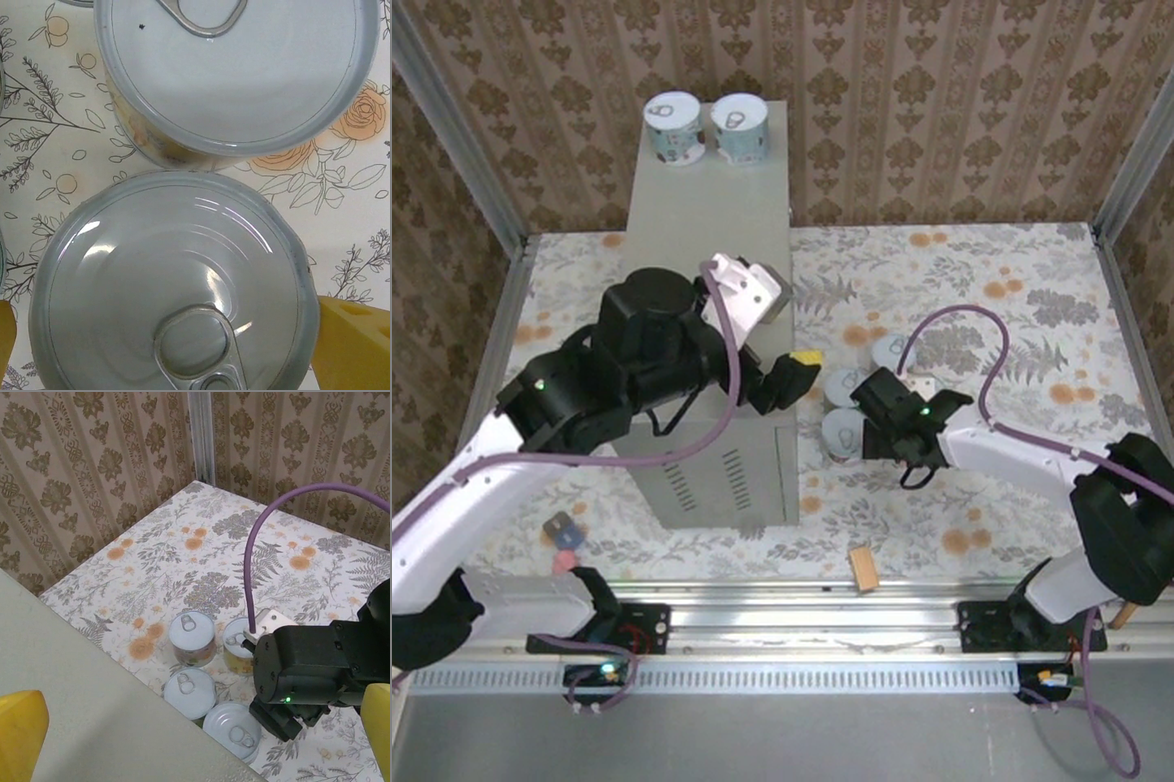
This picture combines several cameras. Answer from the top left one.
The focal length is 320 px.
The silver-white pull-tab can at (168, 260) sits 0.9 in from the gripper's fingertips.
